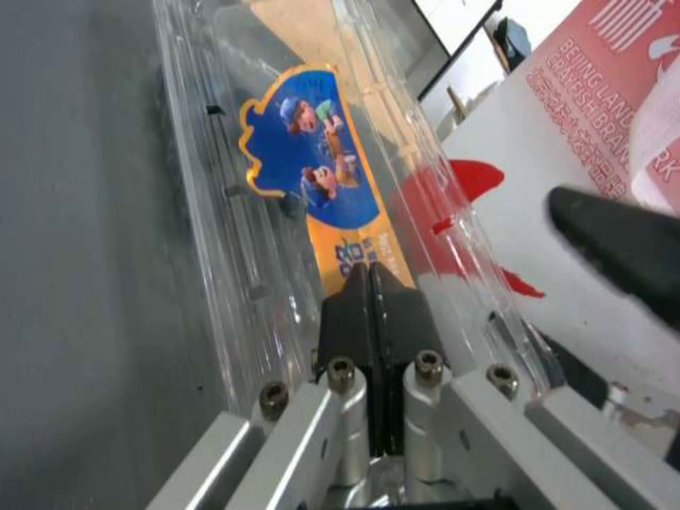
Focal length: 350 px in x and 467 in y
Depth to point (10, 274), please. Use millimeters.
About 98 millimeters.
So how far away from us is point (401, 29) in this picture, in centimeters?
About 266.9 centimeters.
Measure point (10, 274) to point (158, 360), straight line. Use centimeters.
About 4.5 centimeters.
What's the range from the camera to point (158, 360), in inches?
About 4.6 inches.
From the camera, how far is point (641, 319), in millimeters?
About 194 millimeters.
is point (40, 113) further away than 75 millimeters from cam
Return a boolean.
True
